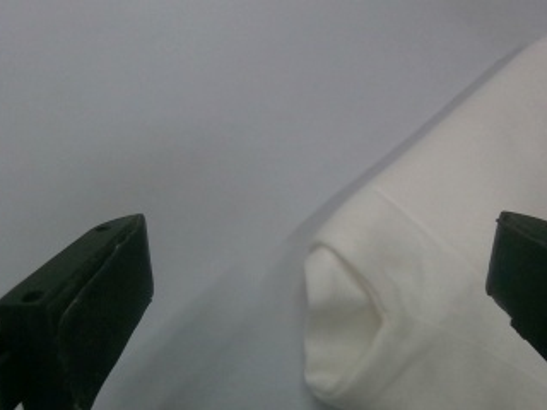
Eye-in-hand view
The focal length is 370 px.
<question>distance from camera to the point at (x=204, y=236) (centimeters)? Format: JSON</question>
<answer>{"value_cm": 14.4}</answer>
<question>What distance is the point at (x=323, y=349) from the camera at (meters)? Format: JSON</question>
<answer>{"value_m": 0.118}</answer>
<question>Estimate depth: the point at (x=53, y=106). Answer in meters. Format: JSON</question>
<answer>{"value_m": 0.175}</answer>
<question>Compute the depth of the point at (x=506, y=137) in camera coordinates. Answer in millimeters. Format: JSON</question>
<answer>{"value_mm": 190}</answer>
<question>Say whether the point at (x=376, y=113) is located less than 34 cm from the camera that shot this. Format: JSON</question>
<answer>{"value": true}</answer>
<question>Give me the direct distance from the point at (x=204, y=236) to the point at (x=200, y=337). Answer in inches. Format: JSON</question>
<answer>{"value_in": 1.5}</answer>
